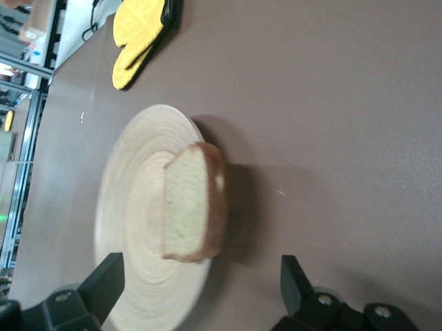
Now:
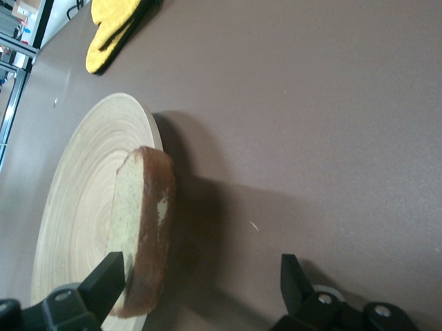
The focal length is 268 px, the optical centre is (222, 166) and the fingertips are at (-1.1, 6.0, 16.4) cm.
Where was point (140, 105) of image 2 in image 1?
[180, 112]
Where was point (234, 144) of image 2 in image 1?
[258, 135]
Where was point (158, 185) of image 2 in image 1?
[216, 165]
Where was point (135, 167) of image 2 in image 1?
[192, 157]
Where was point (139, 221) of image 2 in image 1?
[205, 191]
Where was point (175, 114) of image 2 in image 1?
[205, 117]
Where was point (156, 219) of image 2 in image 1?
[217, 188]
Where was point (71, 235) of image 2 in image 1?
[123, 226]
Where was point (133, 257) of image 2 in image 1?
[206, 214]
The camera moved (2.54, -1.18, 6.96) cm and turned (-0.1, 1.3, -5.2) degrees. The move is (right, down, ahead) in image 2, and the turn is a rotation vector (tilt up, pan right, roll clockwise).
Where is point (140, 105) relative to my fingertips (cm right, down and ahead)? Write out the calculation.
In image 1: (180, 112)
Lens distortion: small
Corrected for the turn = (180, 112) rotated by (0.1, -1.3, 5.2) degrees = (179, 107)
Disparity in x = 179 - 140 = 39 px
Pixels from centre = 179 - 222 = -43 px
Depth = (focal length * move right - pixels from centre * move ahead) / disparity = (268 * 2.54 - (-43) * 6.96) / 39 = (680.72 - (-299.28)) / 39 = 980 / 39 = 25.1 cm
Right of the camera = (x - centre x) * depth / focal length = (140 - 222) * 25.1 / 268 = -7.7 cm
Down from the camera = (y - centre y) * depth / focal length = (105 - 166) * 25.1 / 268 = -5.7 cm
From the fingertips = (right, down, depth) - fingertips = (-7.7, -5.7, 25.1) - (-1.1, 6.0, 16.4) = (-6.6, -11.7, 8.7) cm
Would the fingertips close on that exact spot? no
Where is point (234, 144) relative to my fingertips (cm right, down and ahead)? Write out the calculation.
In image 1: (258, 135)
Lens distortion: small
Corrected for the turn = (258, 135) rotated by (0.1, -1.3, 5.2) degrees = (255, 138)
Disparity in x = 255 - 234 = 21 px
Pixels from centre = 255 - 222 = 33 px
Depth = (focal length * move right - pixels from centre * move ahead) / disparity = (268 * 2.54 - 33 * 6.96) / 21 = (680.72 - 229.68) / 21 = 451.04 / 21 = 21.5 cm
Right of the camera = (x - centre x) * depth / focal length = (234 - 222) * 21.5 / 268 = 1.0 cm
Down from the camera = (y - centre y) * depth / focal length = (144 - 166) * 21.5 / 268 = -1.8 cm
From the fingertips = (right, down, depth) - fingertips = (1.0, -1.8, 21.5) - (-1.1, 6.0, 16.4) = (2.1, -7.8, 5.1) cm
Would the fingertips close on that exact spot? no
